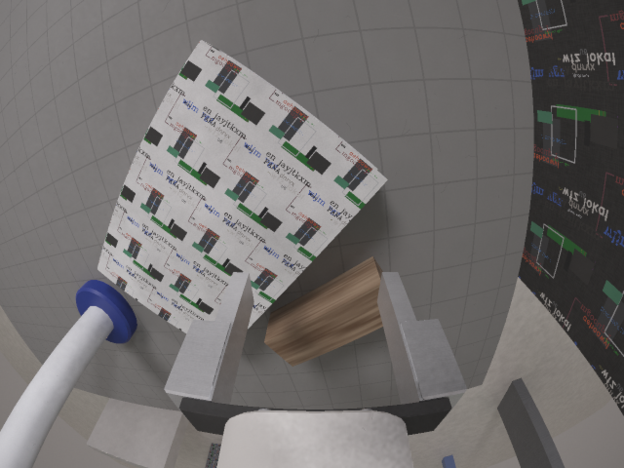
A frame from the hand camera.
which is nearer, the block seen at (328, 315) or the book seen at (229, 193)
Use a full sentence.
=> In the comparison between the block seen at (328, 315) and the book seen at (229, 193), the closer to the camera is the book.
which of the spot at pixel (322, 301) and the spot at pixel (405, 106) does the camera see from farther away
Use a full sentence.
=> Comparing the spot at pixel (405, 106) and the spot at pixel (322, 301), the more distant object is the spot at pixel (322, 301).
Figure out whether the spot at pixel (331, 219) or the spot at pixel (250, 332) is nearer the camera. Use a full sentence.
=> Between the spot at pixel (250, 332) and the spot at pixel (331, 219), the one that comes first in depth is the spot at pixel (331, 219).
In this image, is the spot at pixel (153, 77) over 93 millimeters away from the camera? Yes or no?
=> Yes
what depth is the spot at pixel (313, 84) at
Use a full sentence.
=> The picture puts the spot at pixel (313, 84) at a depth of 179 millimeters.
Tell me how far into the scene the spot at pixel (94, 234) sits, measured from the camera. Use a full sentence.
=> The spot at pixel (94, 234) appears at a camera distance of 236 millimeters.
